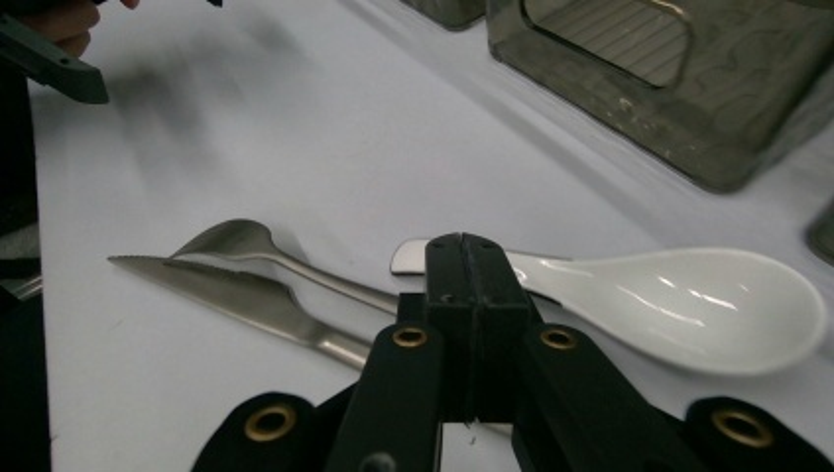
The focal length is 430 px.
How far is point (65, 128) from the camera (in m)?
0.293
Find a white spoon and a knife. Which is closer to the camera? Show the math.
White spoon: at (707, 307), depth ≈ 13.1 cm
Knife: at (240, 294), depth ≈ 18.0 cm
Depths: 13.1 < 18.0
Closer to the camera: white spoon
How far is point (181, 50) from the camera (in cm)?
32.6
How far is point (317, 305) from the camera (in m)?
0.173
